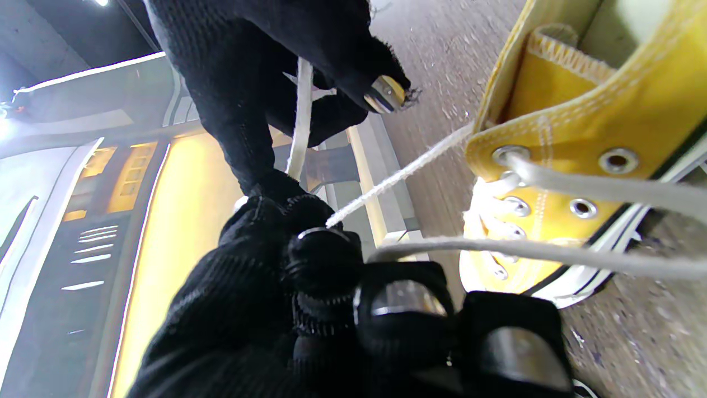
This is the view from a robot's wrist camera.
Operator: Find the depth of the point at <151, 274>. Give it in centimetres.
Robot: 55.5 cm.
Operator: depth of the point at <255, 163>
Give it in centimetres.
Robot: 14.8 cm.
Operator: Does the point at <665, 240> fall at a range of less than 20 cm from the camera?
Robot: Yep.
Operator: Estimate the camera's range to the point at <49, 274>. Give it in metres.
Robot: 0.565 m.
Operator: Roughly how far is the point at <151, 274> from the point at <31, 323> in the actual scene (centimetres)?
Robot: 22.5 cm.
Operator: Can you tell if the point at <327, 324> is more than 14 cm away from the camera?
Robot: Nope.
